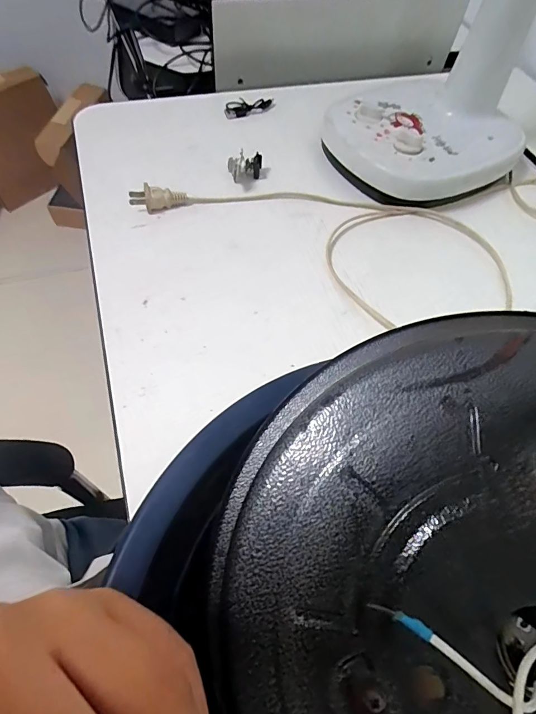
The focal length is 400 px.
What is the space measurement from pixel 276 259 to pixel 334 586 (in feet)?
0.958

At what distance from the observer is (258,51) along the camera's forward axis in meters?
0.552

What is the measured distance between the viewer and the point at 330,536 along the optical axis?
0.161 m

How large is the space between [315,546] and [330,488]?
2.4 centimetres

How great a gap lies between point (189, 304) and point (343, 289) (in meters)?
0.139

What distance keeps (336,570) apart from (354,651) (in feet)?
0.092

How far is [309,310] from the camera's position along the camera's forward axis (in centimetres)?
35.1

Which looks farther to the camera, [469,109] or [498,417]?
[469,109]

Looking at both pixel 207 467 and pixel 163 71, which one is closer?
pixel 207 467

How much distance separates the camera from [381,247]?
0.400 metres

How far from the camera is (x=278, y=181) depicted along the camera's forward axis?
18.20 inches

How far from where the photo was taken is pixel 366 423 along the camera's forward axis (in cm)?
17.1

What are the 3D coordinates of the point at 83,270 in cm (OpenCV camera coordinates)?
(-59.3, -27.7, 127.6)

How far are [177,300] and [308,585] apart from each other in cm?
25.5

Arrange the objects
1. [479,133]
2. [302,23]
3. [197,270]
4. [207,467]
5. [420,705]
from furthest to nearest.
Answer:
[302,23], [479,133], [197,270], [207,467], [420,705]

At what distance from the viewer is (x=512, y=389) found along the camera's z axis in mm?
161

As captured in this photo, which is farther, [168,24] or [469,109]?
[168,24]

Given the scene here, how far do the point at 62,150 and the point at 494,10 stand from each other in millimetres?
1124

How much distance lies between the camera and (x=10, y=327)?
1337 millimetres

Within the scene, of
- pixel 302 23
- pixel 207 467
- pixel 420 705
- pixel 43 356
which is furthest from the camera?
pixel 43 356

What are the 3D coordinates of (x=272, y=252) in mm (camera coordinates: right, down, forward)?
(4, -101, 386)

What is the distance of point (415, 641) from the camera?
0.476 ft

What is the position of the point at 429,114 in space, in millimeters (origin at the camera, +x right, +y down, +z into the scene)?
(184, -277, 453)
